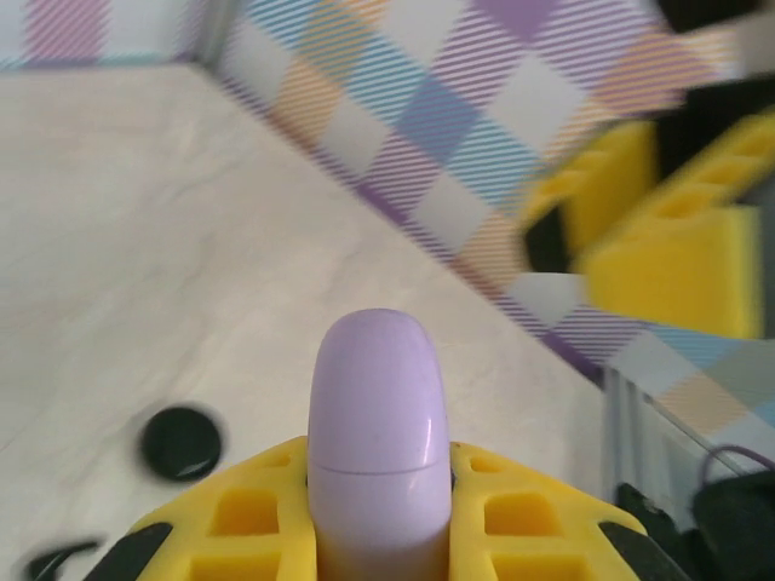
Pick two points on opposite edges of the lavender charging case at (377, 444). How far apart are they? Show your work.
Actual size ≈ 1.9 cm
Edge pixels: (308, 444), (449, 444)
Size in the image = 449 - 308 = 141 px
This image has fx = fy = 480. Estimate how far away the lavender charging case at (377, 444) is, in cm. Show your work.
Depth = focal length · actual size / size in the image = 480 · 1.9 / 141 = 6.5 cm
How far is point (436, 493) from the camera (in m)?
0.061
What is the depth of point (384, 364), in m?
0.065
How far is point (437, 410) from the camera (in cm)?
6.6
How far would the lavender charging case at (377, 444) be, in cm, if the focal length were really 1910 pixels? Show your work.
Depth = focal length · actual size / size in the image = 1910 · 1.9 / 141 = 25.7 cm
